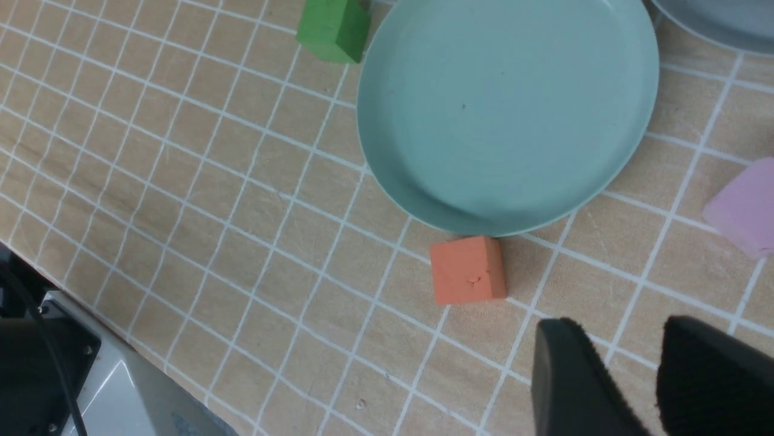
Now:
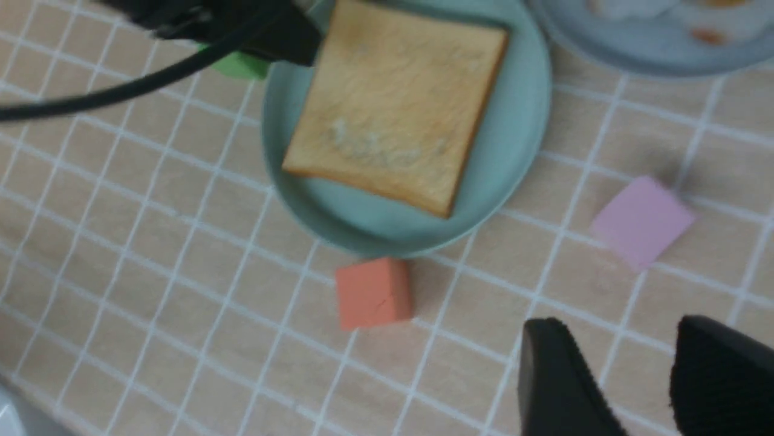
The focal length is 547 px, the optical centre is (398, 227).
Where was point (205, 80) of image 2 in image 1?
[302, 65]
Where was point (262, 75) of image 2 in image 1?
[357, 59]
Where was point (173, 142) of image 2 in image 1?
[272, 123]
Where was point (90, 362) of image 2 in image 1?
[195, 324]
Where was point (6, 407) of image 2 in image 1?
[120, 361]
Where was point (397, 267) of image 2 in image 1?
[492, 246]
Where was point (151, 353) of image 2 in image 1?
[251, 320]
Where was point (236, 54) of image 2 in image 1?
[338, 35]
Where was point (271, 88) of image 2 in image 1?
[370, 68]
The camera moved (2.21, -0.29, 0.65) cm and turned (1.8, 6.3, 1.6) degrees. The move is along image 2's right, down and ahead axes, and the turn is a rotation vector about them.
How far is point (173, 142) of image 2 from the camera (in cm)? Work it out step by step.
Same point in image 1: (272, 123)
Lens distortion: small
Corrected for the turn = (272, 123) rotated by (-1.8, -6.3, -1.6) degrees = (205, 142)
Shift in x = 205 - 173 = 32 px
Pixels from centre = 205 - 398 = -193 px
Depth = (focal length * move right - pixels from centre * move ahead) / shift = (547 * 2.21 - (-193) * 0.65) / 32 = (1208.87 - (-125.45)) / 32 = 1334.32 / 32 = 41.7 cm
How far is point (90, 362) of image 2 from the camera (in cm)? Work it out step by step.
Same point in image 1: (195, 324)
Lens distortion: small
Corrected for the turn = (195, 324) rotated by (-1.8, -6.3, -1.6) degrees = (125, 354)
Shift in x = 125 - 90 = 35 px
Pixels from centre = 125 - 398 = -273 px
Depth = (focal length * move right - pixels from centre * move ahead) / shift = (547 * 2.21 - (-273) * 0.65) / 35 = (1208.87 - (-177.45)) / 35 = 1386.32 / 35 = 39.6 cm
